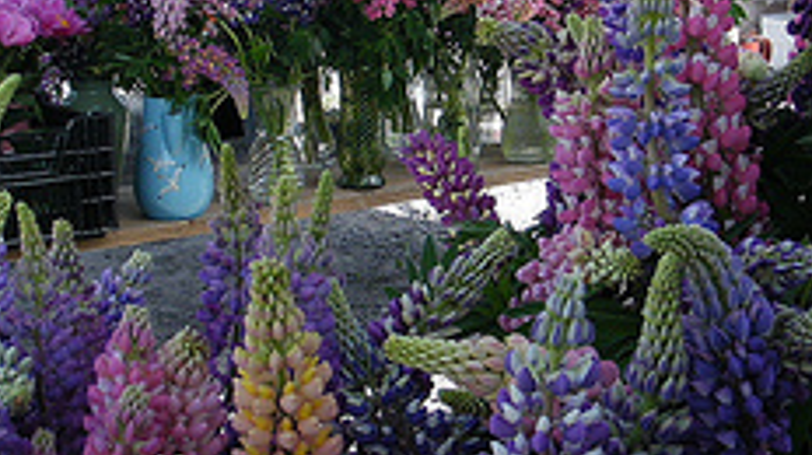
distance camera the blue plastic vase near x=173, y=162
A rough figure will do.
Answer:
I'd estimate 3.0 meters.
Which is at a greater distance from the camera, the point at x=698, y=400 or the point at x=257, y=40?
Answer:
The point at x=257, y=40, I'd say.
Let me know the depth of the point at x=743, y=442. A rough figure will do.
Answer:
It's about 1.5 meters away.
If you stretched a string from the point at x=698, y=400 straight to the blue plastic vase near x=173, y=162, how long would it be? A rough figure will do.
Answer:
Approximately 1.7 meters.
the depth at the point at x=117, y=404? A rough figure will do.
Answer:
It's 1.4 meters away.
